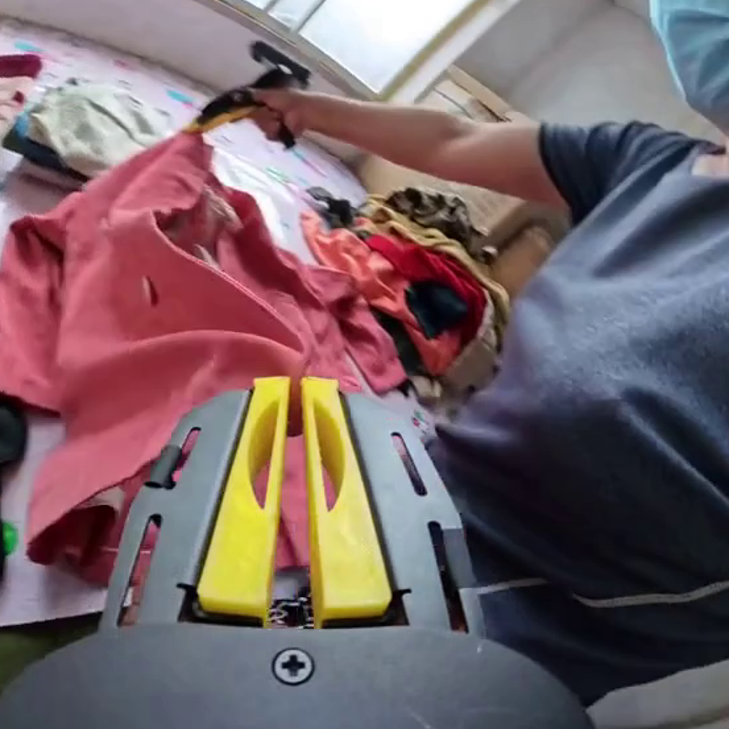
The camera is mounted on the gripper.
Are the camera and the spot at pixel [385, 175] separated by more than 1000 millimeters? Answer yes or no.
yes
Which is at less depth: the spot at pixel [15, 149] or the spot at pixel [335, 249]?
spot at pixel [15, 149]
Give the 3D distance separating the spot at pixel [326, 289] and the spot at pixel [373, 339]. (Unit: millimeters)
170
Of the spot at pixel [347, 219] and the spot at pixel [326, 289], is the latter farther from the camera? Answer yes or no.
no
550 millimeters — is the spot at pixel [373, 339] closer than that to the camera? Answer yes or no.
no
